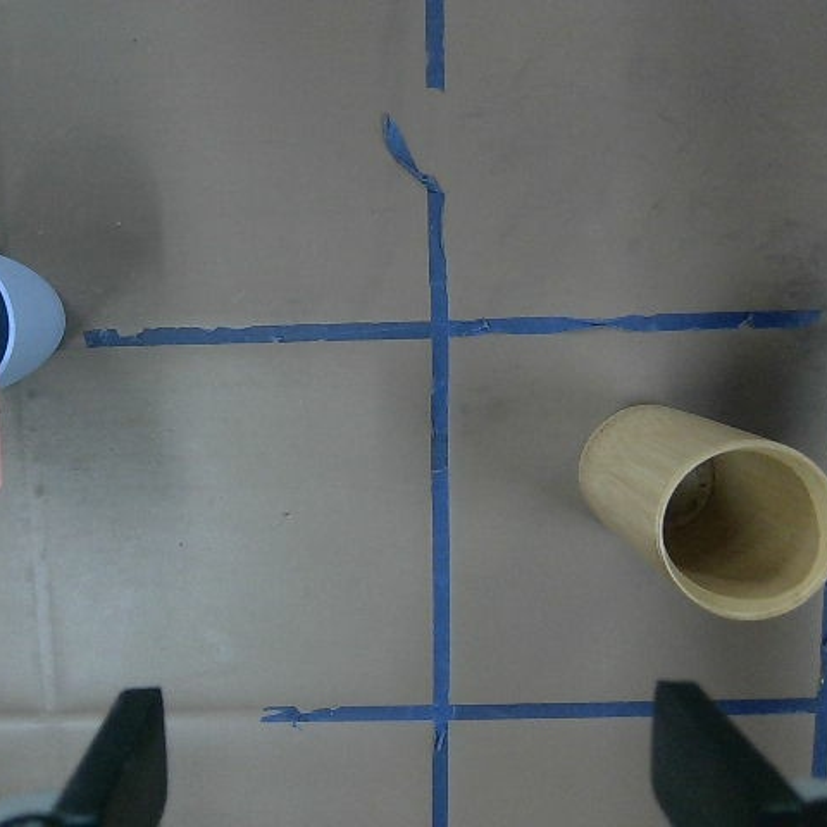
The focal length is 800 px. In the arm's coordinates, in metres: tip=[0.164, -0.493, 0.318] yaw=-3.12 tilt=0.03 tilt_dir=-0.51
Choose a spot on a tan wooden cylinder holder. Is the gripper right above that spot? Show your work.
Tan wooden cylinder holder: at (710, 510)
Spot straight below the gripper: (382, 470)
Offset right in the image: about 0.190 m
Offset up in the image: about -0.025 m
Image right, in the arm's axes = (cos(yaw), sin(yaw)) = (cos(-3.12), sin(-3.12)) = (-1.000, -0.022)
Image up, in the arm's axes = (-sin(yaw), cos(yaw)) = (0.022, -1.000)
Move = offset right * image right + offset up * image up = 0.190 * (-1.000, -0.022) + (-0.025) * (0.022, -1.000) = (-0.191, 0.021) m
Target = tip + move = (0.164, -0.493) + (-0.191, 0.021) = (-0.027, -0.472) m
Length of the move = sqrt((-0.191)^2 + 0.021^2) = 0.192 m
Lined up (within 0.02 m)? 0.192 >= 0.02, so no
